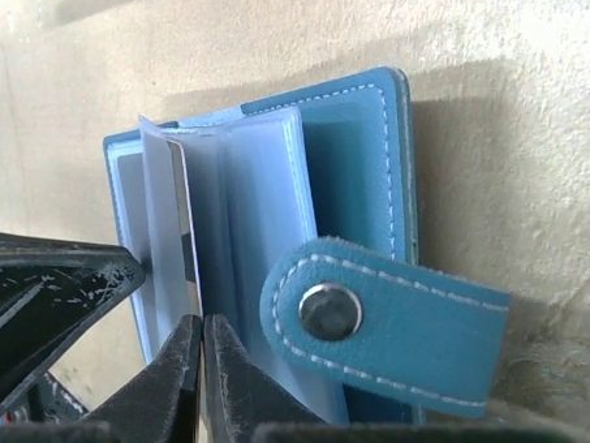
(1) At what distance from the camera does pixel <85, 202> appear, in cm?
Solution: 26.1 centimetres
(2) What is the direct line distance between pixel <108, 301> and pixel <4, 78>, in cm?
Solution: 19.2 centimetres
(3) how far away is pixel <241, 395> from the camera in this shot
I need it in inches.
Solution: 3.5 inches
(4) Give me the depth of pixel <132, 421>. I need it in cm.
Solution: 7.5 centimetres
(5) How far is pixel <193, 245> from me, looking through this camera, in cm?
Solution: 15.5 centimetres
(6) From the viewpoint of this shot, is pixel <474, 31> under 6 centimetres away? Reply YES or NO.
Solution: NO
